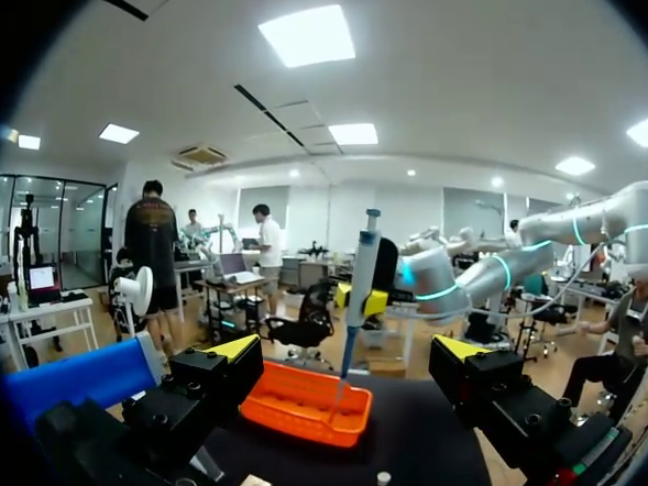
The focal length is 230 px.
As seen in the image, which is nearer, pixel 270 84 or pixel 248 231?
pixel 270 84

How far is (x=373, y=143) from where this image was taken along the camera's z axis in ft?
10.691

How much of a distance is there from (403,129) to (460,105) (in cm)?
93.0

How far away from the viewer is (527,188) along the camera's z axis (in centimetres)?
343.4

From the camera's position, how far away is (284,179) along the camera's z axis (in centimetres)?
518.0

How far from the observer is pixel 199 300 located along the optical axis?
3685mm

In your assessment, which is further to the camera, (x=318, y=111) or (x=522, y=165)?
(x=522, y=165)

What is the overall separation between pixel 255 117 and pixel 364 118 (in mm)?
1330

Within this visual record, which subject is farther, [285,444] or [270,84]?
[270,84]

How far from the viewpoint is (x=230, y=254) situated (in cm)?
231.2

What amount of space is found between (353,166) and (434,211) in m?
2.100

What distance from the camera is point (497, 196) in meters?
4.297

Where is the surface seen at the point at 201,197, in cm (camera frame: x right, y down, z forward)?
(-301.4, -113.5, 512.0)

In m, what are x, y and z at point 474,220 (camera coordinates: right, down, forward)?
(3.349, -0.542, 4.436)

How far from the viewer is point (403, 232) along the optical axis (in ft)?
16.038

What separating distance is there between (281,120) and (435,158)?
242.3cm

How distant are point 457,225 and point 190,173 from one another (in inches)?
239.52

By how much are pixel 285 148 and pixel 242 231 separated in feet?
9.970

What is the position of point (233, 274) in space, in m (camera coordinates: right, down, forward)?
(-0.901, 0.303, 2.194)

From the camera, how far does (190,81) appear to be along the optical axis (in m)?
1.588

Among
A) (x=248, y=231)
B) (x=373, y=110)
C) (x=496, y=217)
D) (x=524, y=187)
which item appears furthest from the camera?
(x=248, y=231)

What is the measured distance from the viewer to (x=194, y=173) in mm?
4591

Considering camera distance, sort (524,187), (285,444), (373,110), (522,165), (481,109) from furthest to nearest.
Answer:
(524,187), (522,165), (373,110), (481,109), (285,444)
